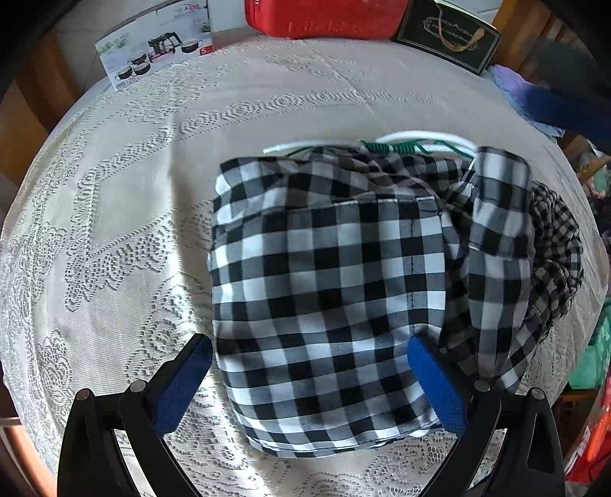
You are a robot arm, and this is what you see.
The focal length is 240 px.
Is the separation between point x=338, y=324 and the camera under 20 centimetres? (yes/no)
=> Yes.
Is the separation between point x=405, y=313 and the camera under 25 centimetres? (yes/no)
=> Yes.
Is the separation between point x=402, y=273 and the camera under 20 centimetres? (yes/no)
=> Yes.
